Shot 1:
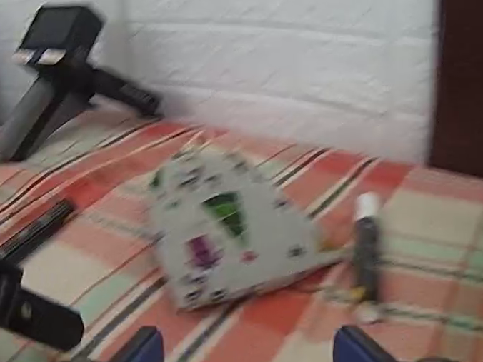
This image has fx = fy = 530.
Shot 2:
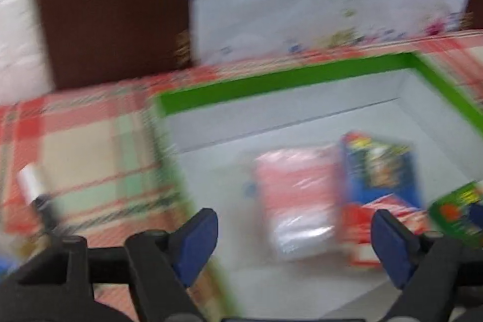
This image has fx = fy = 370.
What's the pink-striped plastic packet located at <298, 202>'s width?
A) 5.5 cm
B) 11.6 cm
A) 5.5 cm
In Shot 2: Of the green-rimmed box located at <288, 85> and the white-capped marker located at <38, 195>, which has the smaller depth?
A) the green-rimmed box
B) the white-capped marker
B) the white-capped marker
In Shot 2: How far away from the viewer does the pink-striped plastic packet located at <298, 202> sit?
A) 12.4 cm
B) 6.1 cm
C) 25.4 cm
C) 25.4 cm
